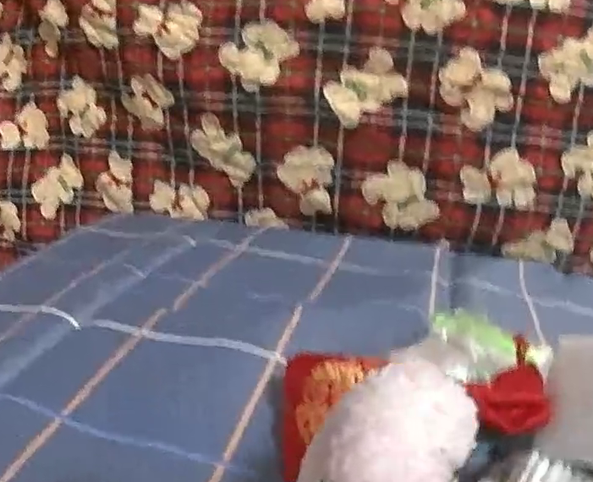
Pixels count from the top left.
Ranking pixel (51, 433) and pixel (442, 467) by depth, the farther comes out as pixel (51, 433).
The photo places pixel (29, 376) at a depth of 26.1 cm.
The distance from pixel (267, 233) to pixel (381, 278) is 14.8 cm.
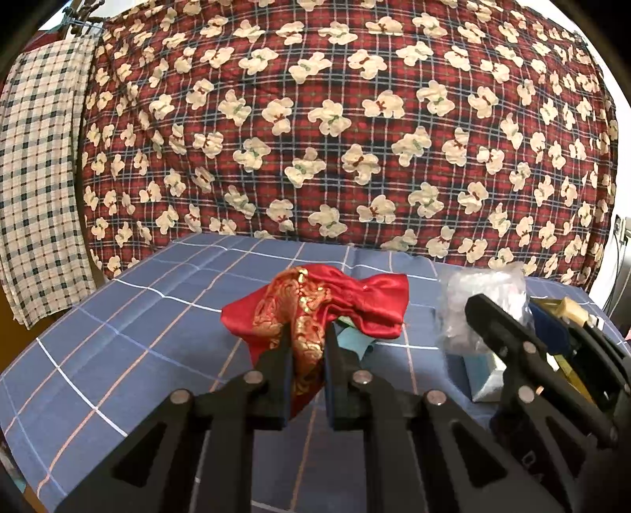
Ranking pixel (493, 278) and pixel (458, 207) by depth, the farther comes out as pixel (458, 207).
The photo places pixel (478, 314) at a depth of 9.8 cm.
The distance from pixel (478, 314) to pixel (493, 278) is 2.8 cm.
